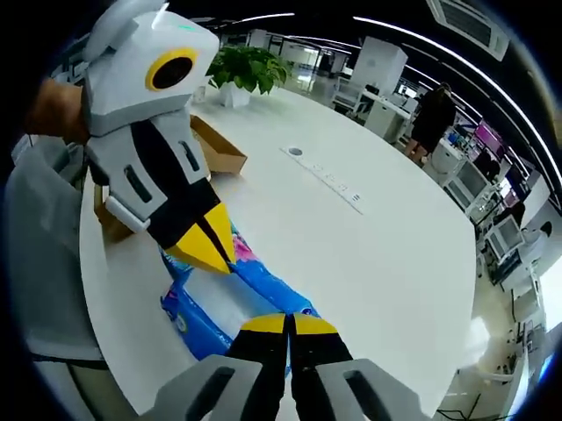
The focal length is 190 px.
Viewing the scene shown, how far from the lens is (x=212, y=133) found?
0.409m

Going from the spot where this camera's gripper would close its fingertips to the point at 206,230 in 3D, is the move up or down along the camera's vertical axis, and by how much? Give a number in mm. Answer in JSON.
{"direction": "up", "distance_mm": 52}

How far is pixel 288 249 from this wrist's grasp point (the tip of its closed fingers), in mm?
178

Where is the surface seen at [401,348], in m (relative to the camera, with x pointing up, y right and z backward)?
(-0.213, 0.196, -0.224)

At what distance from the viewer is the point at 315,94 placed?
395.5 cm

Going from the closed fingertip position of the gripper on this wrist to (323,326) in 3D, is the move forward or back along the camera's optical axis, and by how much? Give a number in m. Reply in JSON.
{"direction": "back", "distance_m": 0.042}

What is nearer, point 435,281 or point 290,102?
point 435,281

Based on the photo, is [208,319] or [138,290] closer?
[208,319]

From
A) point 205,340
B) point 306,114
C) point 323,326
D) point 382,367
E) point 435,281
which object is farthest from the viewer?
point 306,114

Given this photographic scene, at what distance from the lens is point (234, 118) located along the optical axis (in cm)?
58.2

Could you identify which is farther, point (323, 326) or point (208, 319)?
point (208, 319)

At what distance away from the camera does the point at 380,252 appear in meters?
0.341

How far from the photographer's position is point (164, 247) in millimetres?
93

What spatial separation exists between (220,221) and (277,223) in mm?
211

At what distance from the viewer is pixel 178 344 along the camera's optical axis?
0.178m

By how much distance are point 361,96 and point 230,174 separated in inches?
123.19

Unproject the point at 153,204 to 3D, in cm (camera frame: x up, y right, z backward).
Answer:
(1.2, -7.6, -8.4)

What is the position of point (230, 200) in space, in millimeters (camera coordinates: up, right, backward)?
(49, -111, -343)

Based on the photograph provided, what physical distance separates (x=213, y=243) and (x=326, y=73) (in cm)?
677.3

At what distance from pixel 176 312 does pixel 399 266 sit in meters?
0.384

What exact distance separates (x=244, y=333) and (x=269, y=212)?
0.278m

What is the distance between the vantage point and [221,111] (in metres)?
0.612

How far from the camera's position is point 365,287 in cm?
28.8

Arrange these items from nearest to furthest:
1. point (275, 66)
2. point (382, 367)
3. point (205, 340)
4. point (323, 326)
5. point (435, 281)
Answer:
1. point (323, 326)
2. point (205, 340)
3. point (382, 367)
4. point (435, 281)
5. point (275, 66)

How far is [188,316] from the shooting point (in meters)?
0.117

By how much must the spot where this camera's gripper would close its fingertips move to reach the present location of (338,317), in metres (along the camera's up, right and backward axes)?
(-0.083, 0.064, -0.122)

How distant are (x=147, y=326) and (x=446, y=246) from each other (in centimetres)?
72.2
